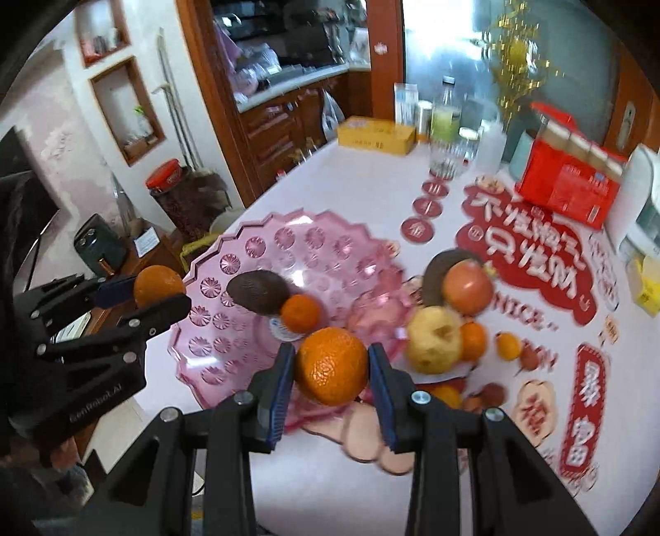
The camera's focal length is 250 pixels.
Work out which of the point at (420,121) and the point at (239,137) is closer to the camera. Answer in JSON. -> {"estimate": "point at (420,121)"}
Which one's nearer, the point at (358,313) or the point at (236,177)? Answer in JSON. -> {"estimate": "point at (358,313)"}
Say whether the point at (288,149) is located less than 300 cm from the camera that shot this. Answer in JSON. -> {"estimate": true}
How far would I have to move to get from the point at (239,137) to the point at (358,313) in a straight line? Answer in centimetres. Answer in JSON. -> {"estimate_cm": 114.0}
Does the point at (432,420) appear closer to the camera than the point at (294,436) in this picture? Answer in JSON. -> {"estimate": true}
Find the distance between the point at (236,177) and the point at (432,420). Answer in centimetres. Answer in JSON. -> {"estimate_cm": 138.4}
